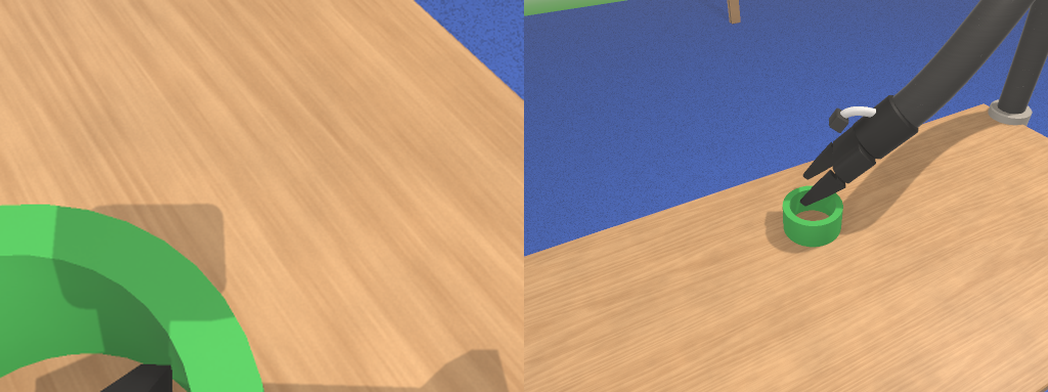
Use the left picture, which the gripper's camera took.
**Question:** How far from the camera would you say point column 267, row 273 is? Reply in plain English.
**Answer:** From the lens, point column 267, row 273 is about 18.1 centimeters away.

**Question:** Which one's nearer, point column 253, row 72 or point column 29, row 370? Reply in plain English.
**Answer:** Between point column 253, row 72 and point column 29, row 370, the lens is nearest to point column 29, row 370.

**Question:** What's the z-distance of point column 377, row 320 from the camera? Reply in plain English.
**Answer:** The distance between the lens and point column 377, row 320 is 17.1 centimeters.

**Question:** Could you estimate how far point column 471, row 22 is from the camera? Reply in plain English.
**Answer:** The camera is separated from point column 471, row 22 by 128.9 centimeters.

